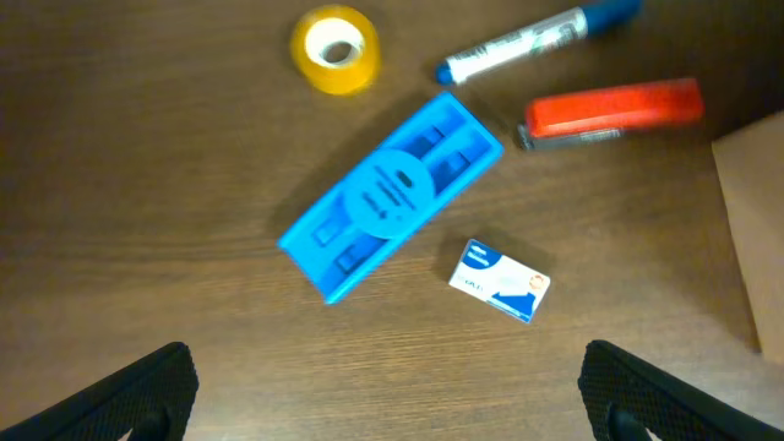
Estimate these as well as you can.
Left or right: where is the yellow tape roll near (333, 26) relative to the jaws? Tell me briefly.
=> Left.
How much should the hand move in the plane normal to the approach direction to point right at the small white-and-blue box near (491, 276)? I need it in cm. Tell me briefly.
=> You'd move 5.9 centimeters right and 6.1 centimeters down.
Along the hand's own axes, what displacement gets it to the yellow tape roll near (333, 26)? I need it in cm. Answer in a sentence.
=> The gripper should go 3.9 centimeters left, 7.3 centimeters up and 22.3 centimeters forward.
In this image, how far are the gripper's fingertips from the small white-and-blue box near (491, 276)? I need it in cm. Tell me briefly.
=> approx 15.2 centimeters
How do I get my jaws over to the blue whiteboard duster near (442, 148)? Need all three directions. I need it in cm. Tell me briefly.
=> Looks like 3.1 centimeters right, 0.6 centimeters up and 16.5 centimeters forward.
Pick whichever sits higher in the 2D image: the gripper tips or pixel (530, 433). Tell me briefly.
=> The gripper tips are higher in the 2D image.
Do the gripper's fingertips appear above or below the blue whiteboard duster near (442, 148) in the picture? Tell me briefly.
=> The gripper's fingertips appear below the blue whiteboard duster near (442, 148) in the picture.
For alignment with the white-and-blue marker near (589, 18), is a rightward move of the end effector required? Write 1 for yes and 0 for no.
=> 1
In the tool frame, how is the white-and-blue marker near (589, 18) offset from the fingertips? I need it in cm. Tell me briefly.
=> It's 12.7 centimeters right, 7.8 centimeters up and 21.5 centimeters forward.
